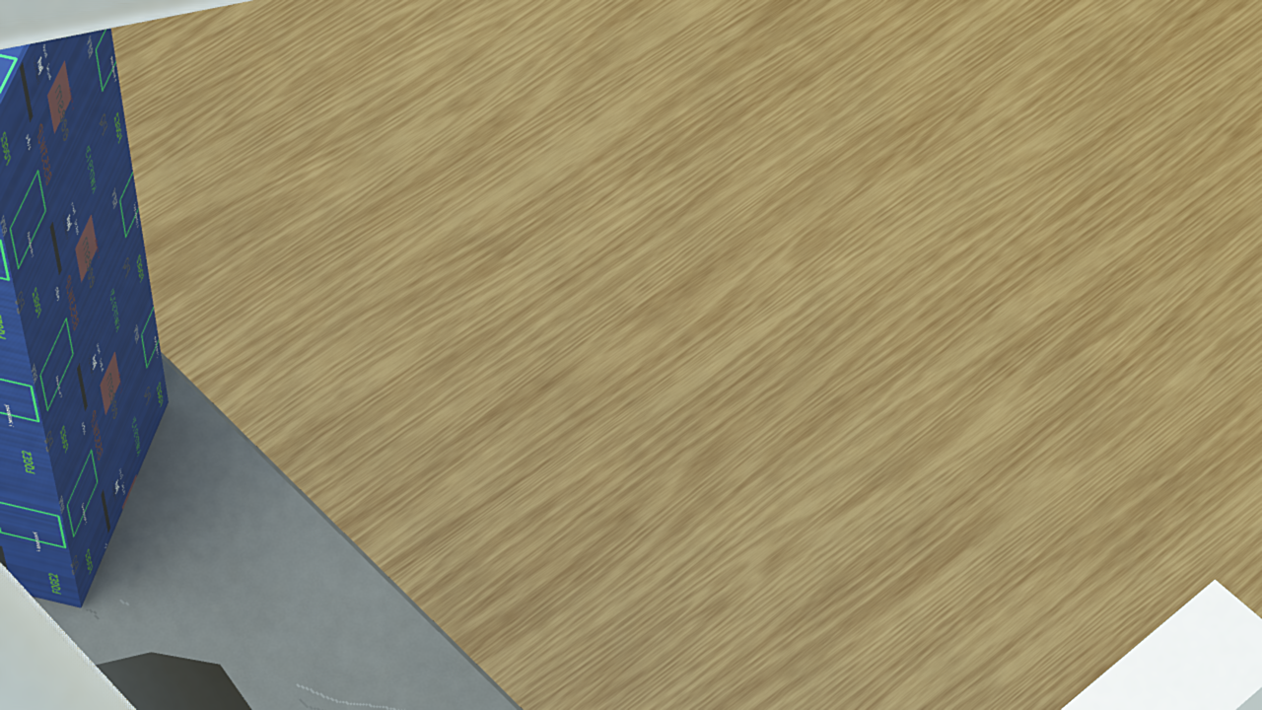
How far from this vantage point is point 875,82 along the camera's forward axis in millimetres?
2168

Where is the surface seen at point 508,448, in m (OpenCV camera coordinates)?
(-0.076, 0.058, 1.981)

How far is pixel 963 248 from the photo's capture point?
2085 millimetres

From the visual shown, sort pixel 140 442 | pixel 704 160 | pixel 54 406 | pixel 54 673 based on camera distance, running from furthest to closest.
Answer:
pixel 704 160 → pixel 140 442 → pixel 54 406 → pixel 54 673

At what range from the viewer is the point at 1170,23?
220.8 cm

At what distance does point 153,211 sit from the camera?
208.5cm

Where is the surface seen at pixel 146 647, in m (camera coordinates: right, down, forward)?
(-0.129, 0.078, 0.854)

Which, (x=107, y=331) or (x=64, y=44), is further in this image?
(x=107, y=331)

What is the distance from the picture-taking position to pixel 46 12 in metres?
0.35

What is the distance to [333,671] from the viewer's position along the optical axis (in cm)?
85.1

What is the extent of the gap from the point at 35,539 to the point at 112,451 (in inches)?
1.36

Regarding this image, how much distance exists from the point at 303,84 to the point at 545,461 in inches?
13.71

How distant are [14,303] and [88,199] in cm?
4.6

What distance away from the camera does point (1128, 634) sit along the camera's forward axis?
1.91 metres

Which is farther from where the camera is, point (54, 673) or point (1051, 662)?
point (1051, 662)

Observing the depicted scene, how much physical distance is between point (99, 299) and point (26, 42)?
0.45m

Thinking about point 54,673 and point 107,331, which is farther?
point 107,331

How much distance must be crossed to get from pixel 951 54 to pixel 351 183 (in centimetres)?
42.1

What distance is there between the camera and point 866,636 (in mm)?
1907

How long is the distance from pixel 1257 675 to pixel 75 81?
0.34 m

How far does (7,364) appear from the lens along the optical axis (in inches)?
30.46

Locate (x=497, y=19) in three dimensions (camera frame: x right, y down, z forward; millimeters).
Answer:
(-91, -230, 2194)

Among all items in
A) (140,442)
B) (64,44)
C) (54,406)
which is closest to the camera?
(64,44)
